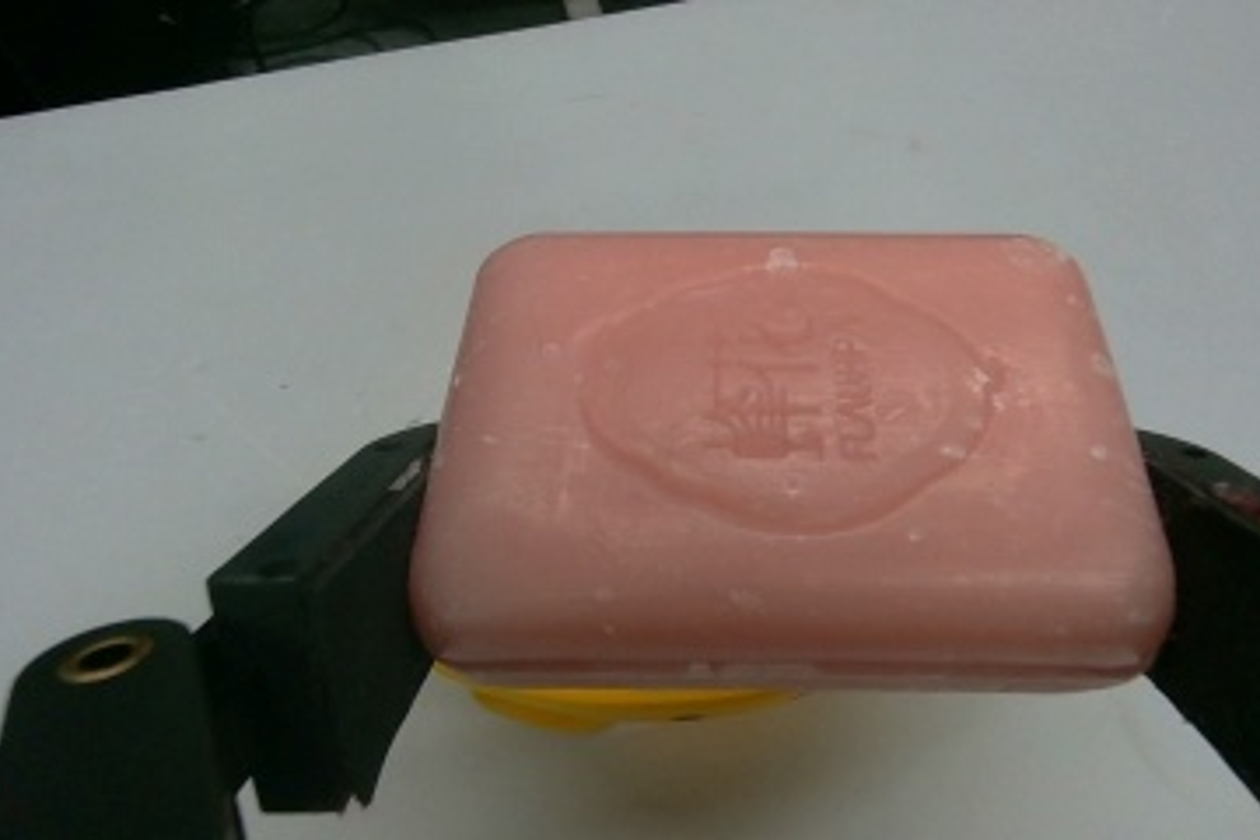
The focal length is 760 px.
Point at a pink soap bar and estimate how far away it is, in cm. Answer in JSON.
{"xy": [789, 484], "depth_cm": 7.4}
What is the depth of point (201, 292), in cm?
24.8
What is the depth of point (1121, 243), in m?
0.262
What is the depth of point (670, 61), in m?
0.315
